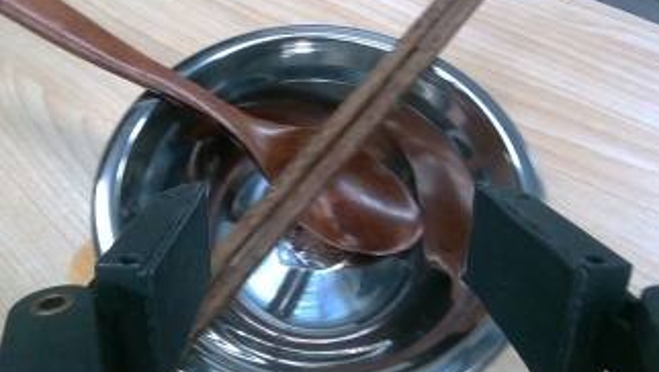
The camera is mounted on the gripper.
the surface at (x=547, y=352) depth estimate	7.5 centimeters
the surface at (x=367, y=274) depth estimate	16.9 centimeters
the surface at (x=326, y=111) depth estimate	18.0 centimeters
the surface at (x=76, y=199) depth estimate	18.0 centimeters
